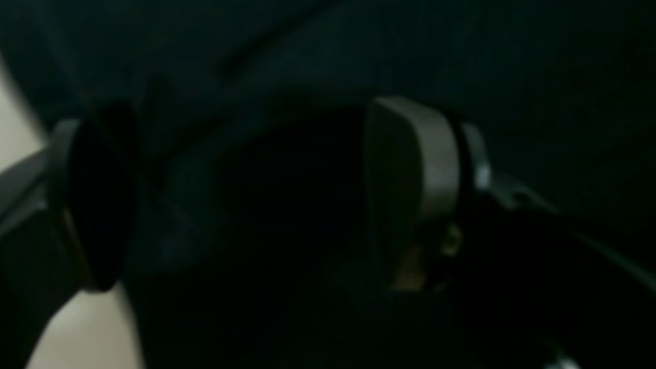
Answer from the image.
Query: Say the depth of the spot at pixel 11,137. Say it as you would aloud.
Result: thirteen centimetres
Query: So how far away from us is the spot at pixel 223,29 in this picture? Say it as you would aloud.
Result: eleven centimetres
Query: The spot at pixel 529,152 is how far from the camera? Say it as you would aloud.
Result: thirteen centimetres
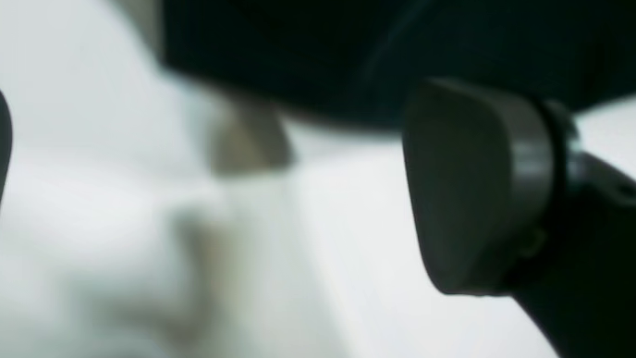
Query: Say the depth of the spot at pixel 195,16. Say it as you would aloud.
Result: nineteen centimetres
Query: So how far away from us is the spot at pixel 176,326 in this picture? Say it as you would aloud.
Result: seventeen centimetres
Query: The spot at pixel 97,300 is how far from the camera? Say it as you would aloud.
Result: sixteen centimetres
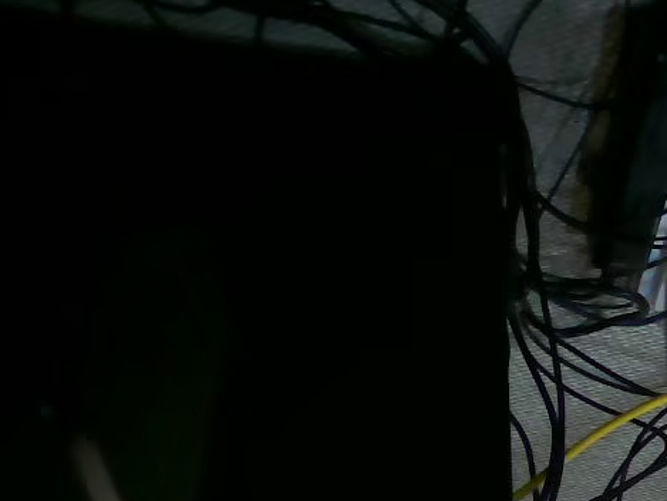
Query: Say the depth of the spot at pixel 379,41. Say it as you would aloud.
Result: thirty-six centimetres
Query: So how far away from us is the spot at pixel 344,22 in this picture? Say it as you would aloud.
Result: thirty-six centimetres
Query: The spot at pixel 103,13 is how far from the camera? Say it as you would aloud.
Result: thirty-eight centimetres
